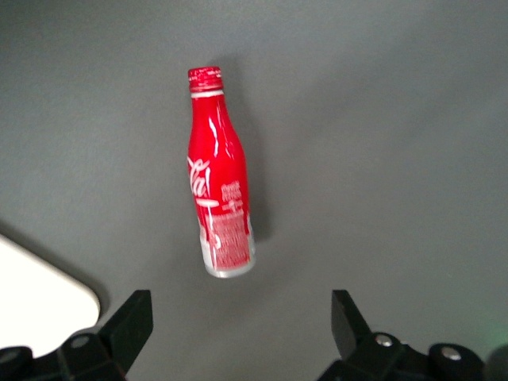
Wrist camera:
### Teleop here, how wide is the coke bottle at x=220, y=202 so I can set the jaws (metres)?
0.048 m.

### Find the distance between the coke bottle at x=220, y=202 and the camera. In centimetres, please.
25.1 cm.

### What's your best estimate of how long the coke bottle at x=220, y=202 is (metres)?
0.179 m.

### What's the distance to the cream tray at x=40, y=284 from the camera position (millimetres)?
323 mm.

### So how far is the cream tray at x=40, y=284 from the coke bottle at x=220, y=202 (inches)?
9.1 in.

